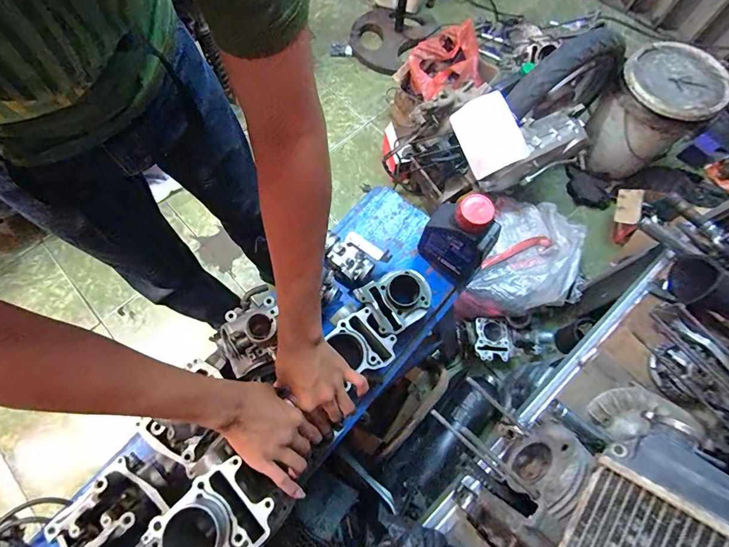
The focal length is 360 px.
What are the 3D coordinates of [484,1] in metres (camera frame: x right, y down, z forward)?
(0.549, -1.257, 1.720)

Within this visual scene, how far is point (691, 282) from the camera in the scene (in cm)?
65.9

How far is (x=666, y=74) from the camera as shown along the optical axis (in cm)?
110.0

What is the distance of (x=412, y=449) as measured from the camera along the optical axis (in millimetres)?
931

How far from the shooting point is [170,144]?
0.52 meters

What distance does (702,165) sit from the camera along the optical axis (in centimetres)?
136.0

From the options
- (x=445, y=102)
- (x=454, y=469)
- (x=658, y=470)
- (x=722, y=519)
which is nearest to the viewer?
(x=722, y=519)

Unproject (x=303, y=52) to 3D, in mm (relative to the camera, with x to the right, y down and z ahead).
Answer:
(-50, -179, 296)

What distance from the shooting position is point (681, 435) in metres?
0.36

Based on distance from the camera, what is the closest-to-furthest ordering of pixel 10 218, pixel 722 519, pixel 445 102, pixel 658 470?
pixel 722 519 → pixel 658 470 → pixel 445 102 → pixel 10 218

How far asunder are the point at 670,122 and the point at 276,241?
120.8cm

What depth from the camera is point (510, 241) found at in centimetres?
107.5

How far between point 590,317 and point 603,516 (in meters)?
0.87

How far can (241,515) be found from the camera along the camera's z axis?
422mm

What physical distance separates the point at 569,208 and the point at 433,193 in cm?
50.3

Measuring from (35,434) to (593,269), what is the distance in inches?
68.52

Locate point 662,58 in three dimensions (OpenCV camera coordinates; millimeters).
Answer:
(872, -631, 1110)

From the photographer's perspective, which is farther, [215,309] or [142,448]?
[215,309]

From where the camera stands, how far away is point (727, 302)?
652mm

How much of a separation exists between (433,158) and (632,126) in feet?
2.09

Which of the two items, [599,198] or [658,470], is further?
[599,198]

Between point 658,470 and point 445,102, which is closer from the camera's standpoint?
point 658,470

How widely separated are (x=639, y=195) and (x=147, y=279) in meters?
1.40
